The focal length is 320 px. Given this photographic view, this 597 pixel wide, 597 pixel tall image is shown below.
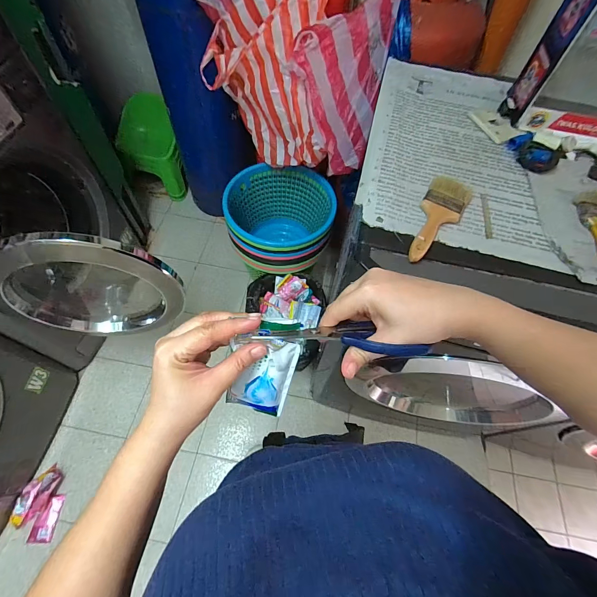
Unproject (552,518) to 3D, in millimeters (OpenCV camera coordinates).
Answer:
(1152, 998, 1432)

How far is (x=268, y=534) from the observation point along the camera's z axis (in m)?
0.22

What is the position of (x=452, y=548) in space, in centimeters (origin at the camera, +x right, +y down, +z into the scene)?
(9.7, 15.7, 19.9)

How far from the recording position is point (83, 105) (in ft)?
3.83

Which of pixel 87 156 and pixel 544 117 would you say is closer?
pixel 544 117

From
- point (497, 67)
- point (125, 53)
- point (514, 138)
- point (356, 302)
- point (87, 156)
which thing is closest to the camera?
point (356, 302)

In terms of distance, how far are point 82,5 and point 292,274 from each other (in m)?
1.46

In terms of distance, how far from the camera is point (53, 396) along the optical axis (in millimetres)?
1252

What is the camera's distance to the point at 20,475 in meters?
1.15

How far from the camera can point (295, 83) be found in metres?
1.03

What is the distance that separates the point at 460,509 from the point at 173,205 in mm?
1983

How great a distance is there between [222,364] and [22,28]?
125.0 centimetres

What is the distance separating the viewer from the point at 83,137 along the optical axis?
118.7cm

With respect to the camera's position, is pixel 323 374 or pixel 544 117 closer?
pixel 544 117

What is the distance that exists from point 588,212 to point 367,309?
573 millimetres

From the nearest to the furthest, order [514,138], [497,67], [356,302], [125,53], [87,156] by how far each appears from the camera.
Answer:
[356,302] < [514,138] < [497,67] < [87,156] < [125,53]

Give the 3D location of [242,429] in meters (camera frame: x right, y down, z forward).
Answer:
(-0.236, 0.554, 1.334)

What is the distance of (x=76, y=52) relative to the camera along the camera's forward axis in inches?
56.65

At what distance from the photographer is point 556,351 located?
280mm

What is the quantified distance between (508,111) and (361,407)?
1.14 m

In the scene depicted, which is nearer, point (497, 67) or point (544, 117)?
point (544, 117)

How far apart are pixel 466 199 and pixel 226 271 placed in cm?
131.8

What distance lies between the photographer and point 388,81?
2.506ft
